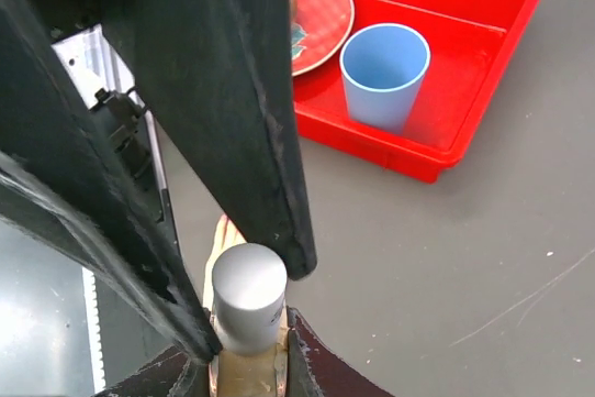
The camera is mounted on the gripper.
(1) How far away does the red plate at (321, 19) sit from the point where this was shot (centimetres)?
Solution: about 61.2 centimetres
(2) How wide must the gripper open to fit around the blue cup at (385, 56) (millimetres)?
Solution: about 87 millimetres
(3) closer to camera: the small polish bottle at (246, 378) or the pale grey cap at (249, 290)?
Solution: the pale grey cap
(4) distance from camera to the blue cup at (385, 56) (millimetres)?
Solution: about 466 millimetres
